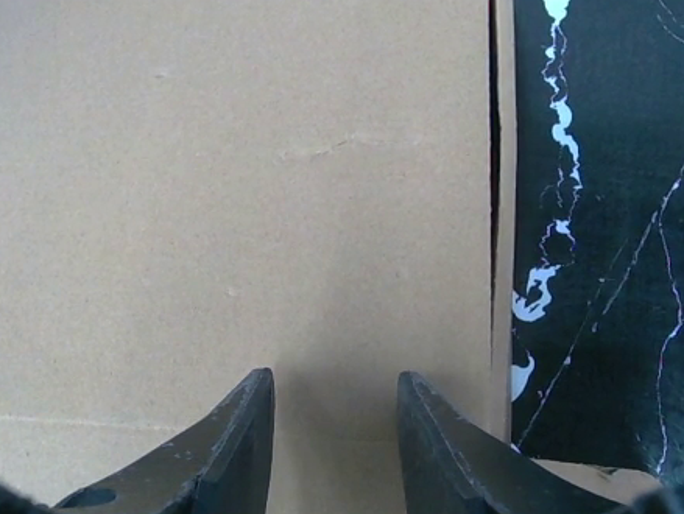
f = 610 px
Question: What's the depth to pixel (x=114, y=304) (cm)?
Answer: about 20.1 centimetres

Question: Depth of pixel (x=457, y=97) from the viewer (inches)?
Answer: about 7.4 inches

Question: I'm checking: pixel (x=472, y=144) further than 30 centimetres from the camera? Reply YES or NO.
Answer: NO

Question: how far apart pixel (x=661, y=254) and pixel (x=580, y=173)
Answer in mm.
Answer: about 41 millimetres

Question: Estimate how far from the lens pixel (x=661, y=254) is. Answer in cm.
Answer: about 21.1 centimetres

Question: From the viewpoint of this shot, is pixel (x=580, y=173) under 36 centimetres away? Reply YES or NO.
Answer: YES

